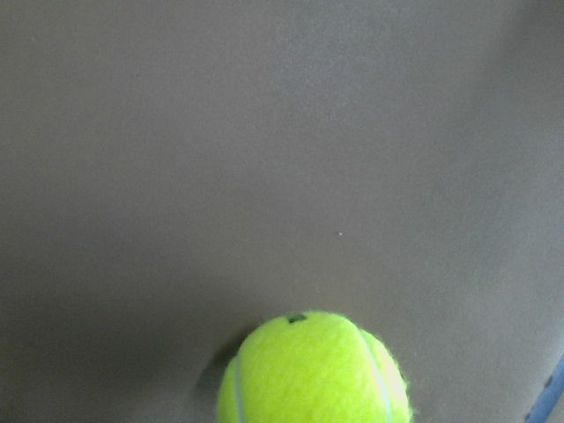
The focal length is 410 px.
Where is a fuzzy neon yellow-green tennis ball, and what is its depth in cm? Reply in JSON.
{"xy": [308, 367], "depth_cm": 12.9}
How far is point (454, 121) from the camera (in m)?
0.188
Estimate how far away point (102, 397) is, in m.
0.171
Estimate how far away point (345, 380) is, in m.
0.126
